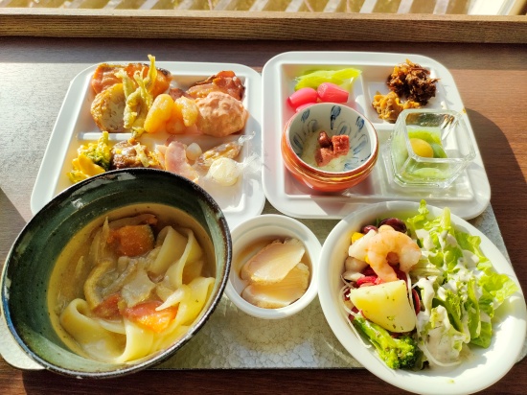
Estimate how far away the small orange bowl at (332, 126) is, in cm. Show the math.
Opposite edges: (280, 147), (379, 147)
True span ≈ 10.0 cm
Span in pixels = 379 - 280 = 99 px
Focal length ≈ 410 px
Depth = focal length * true span / span in pixels = 410 * 10.0 / 99 = 41.4 cm
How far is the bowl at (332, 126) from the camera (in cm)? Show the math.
Opposite edges: (280, 147), (378, 147)
True span ≈ 10.0 cm
Span in pixels = 378 - 280 = 98 px
Depth = focal length * true span / span in pixels = 410 * 10.0 / 98 = 41.8 cm
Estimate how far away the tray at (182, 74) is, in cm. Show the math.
Opposite edges: (30, 196), (265, 196)
True span ≈ 25.7 cm
Span in pixels = 265 - 30 = 235 px
Depth = focal length * true span / span in pixels = 410 * 25.7 / 235 = 44.8 cm
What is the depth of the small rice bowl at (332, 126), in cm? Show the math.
Opposite edges: (280, 147), (378, 147)
True span ≈ 10.0 cm
Span in pixels = 378 - 280 = 98 px
Depth = focal length * true span / span in pixels = 410 * 10.0 / 98 = 41.8 cm
